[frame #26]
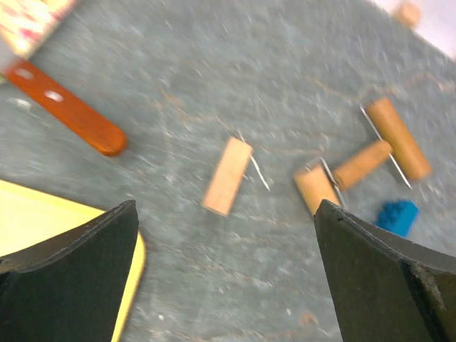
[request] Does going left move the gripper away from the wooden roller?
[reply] yes
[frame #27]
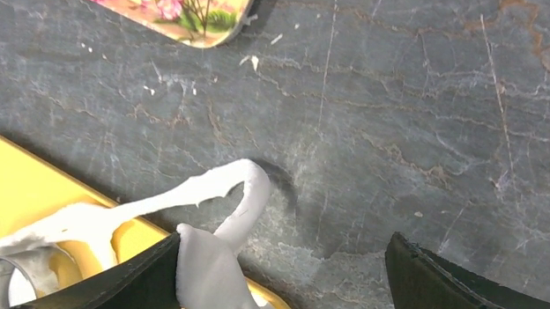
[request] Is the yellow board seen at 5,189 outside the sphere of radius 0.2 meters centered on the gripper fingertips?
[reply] yes
